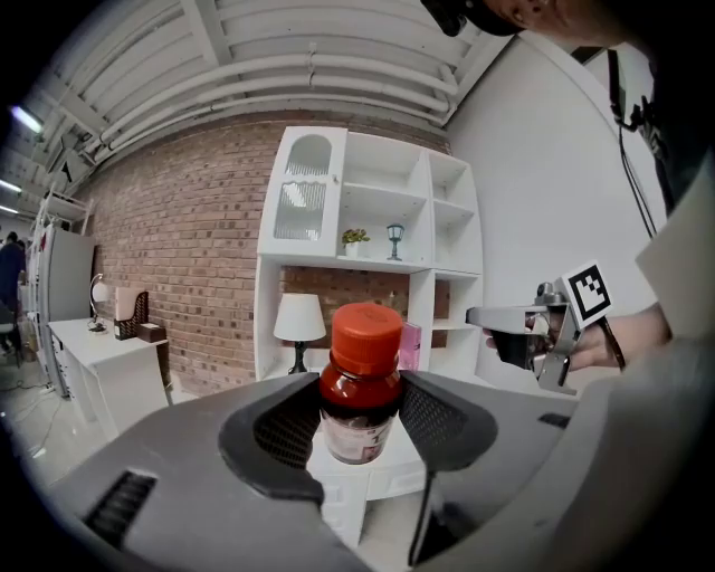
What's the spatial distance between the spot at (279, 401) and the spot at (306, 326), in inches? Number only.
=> 23
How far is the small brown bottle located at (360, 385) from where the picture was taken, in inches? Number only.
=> 3
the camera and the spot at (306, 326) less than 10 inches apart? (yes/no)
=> No
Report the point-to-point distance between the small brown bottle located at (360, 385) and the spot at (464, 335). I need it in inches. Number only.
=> 36
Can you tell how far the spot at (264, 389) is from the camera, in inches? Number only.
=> 3
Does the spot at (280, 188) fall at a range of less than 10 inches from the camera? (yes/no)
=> No
